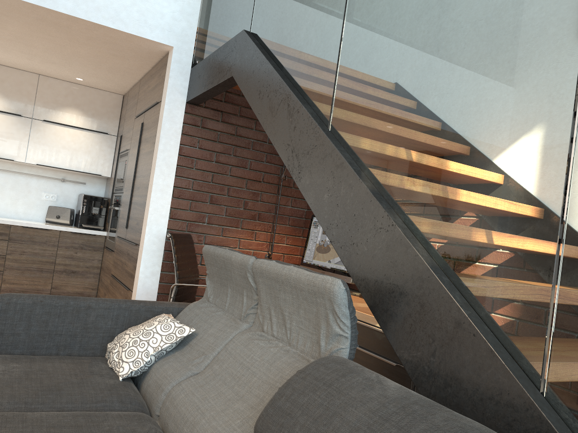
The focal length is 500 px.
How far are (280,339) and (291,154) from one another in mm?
821

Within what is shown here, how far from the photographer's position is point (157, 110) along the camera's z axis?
4.03 metres

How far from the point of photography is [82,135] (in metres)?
5.48

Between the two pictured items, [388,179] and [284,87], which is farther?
[284,87]

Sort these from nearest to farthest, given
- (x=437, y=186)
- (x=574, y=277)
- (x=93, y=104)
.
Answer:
(x=574, y=277) < (x=437, y=186) < (x=93, y=104)

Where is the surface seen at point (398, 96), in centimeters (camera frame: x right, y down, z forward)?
(37, -40, 169)

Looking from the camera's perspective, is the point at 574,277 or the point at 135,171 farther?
the point at 135,171

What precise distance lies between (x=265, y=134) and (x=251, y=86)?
148 cm

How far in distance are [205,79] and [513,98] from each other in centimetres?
262

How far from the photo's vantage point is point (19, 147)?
5197 millimetres

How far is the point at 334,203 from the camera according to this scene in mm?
1863

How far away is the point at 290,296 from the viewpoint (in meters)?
1.79

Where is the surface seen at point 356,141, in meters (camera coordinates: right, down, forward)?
(0.25, -0.28, 1.87)

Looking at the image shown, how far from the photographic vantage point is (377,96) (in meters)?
1.80

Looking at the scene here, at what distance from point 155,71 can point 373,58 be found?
2934 mm

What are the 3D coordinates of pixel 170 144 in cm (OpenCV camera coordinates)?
(-91, -55, 385)

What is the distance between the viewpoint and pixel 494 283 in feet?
4.12

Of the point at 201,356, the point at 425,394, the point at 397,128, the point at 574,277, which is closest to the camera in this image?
the point at 574,277

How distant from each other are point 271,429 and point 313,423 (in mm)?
144

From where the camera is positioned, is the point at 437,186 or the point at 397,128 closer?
the point at 437,186

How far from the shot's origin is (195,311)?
8.10ft

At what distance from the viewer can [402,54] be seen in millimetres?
1706

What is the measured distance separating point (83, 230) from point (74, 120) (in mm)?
1216
